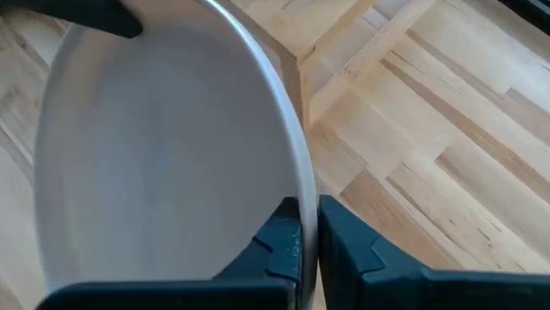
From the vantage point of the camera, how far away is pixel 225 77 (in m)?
0.123

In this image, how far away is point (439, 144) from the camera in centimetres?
33.4

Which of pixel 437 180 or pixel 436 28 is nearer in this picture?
pixel 437 180

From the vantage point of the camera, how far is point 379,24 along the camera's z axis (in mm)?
364

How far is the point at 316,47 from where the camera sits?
0.195 m

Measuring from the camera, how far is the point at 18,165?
14.88 inches

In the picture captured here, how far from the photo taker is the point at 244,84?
11.7 centimetres

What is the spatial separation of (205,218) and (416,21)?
0.338m

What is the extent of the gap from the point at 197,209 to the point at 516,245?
1.037 feet

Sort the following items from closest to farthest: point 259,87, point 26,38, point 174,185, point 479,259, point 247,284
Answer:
point 247,284 < point 259,87 < point 174,185 < point 479,259 < point 26,38

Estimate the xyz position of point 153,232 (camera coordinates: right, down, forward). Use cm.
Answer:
(-5.9, 3.8, 16.0)

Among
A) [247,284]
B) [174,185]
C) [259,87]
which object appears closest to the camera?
[247,284]

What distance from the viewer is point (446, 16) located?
36.0 cm

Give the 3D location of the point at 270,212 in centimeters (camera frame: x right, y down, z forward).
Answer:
(-0.2, 2.0, 11.6)

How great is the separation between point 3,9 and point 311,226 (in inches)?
21.02

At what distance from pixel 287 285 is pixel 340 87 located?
0.335 metres

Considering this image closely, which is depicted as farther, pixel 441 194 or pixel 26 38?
pixel 26 38

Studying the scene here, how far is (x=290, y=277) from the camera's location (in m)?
0.059

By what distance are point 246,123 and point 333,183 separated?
0.765 feet

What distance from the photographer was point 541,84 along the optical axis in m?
0.335

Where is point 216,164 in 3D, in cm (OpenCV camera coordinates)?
(-2.4, 0.4, 13.3)

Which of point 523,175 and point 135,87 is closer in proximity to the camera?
point 135,87

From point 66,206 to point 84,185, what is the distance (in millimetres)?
18
